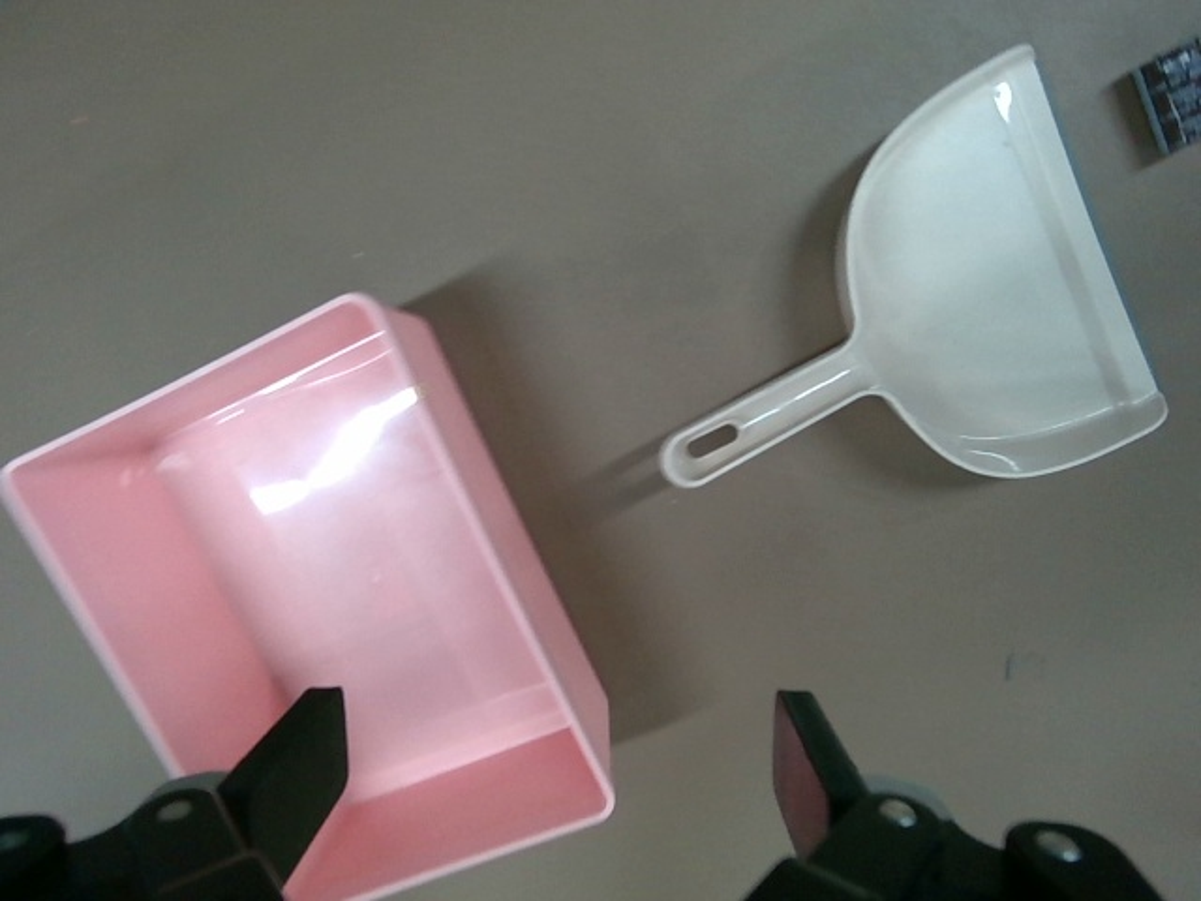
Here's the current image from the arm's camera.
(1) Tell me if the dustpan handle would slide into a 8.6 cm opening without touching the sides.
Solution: yes
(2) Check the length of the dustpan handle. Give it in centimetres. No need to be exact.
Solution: 14 cm
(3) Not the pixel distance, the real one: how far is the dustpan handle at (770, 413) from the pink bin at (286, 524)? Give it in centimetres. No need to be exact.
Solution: 33 cm
